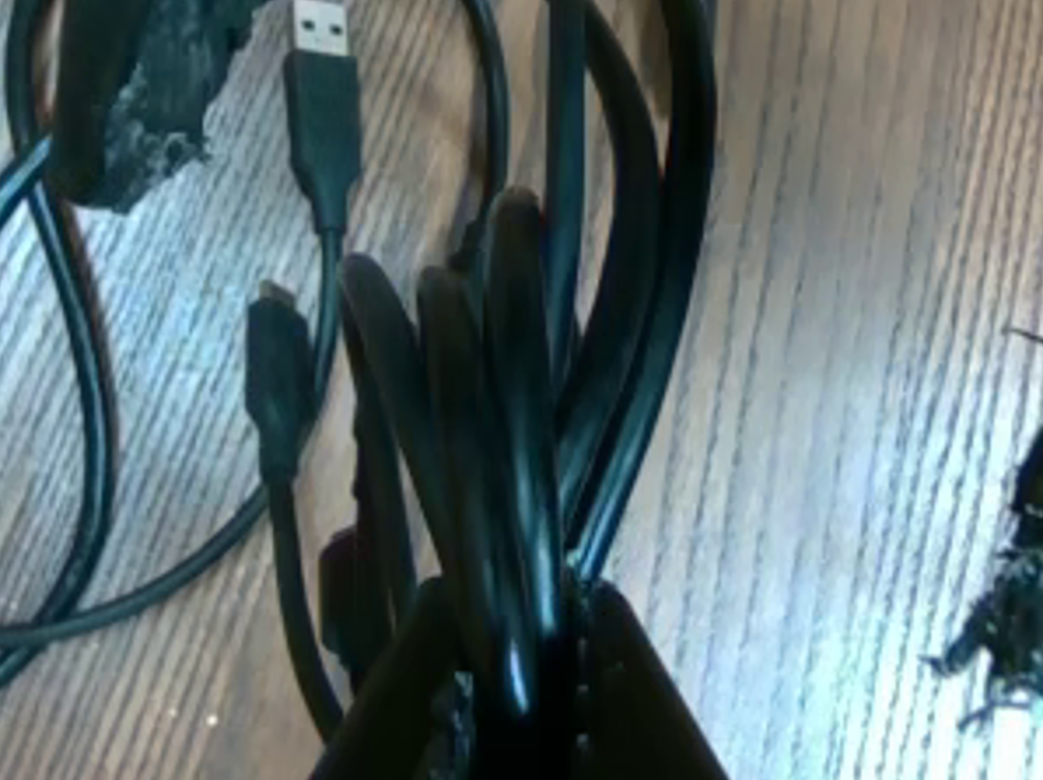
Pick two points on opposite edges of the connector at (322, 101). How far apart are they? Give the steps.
True size ≈ 4.9 cm
Opposite edges: (322, 1), (322, 232)
Apparent size = 232 - 1 = 231 px
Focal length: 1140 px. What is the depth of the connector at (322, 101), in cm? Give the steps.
Distance = focal length · true size / apparent size = 1140 · 4.9 / 231 = 24.2 cm
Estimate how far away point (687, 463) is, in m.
0.236
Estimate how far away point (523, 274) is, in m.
0.096
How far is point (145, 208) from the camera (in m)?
0.223
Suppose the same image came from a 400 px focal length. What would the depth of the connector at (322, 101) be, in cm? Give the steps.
Distance = focal length · true size / apparent size = 400 · 4.9 / 231 = 8.5 cm
